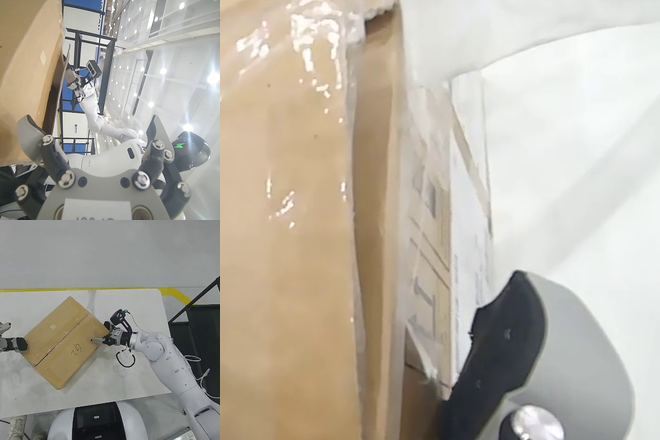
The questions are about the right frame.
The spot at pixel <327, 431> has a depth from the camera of 0.08 metres.
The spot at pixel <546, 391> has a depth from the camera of 0.08 metres.
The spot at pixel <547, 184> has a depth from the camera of 0.28 metres.
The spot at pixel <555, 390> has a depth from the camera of 0.08 metres.
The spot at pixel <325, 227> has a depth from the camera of 0.10 metres.
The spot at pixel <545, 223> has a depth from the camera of 0.27 metres.
